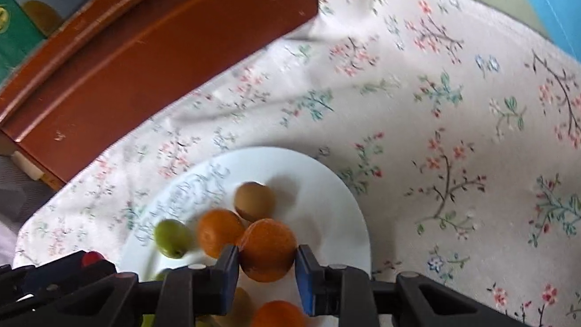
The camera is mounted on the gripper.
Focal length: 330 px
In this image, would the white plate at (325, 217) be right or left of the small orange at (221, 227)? Right.
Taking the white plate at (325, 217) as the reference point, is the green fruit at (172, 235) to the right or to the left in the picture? Left.
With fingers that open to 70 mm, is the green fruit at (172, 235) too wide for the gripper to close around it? No.
